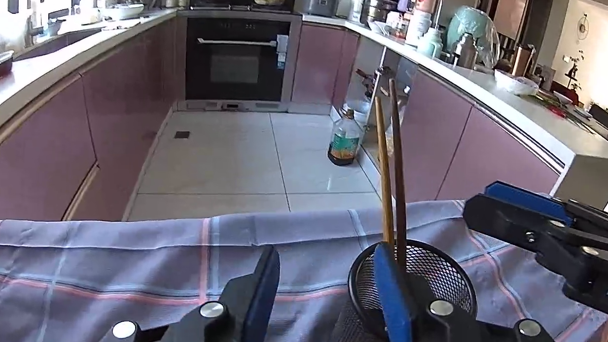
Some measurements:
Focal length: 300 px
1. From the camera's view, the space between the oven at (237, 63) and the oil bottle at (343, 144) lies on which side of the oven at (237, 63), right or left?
Right
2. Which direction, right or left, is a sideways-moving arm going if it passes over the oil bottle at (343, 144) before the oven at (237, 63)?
Left
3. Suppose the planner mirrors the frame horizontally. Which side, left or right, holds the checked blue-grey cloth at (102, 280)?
Right
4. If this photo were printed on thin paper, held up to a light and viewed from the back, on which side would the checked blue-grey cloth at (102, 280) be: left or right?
Right
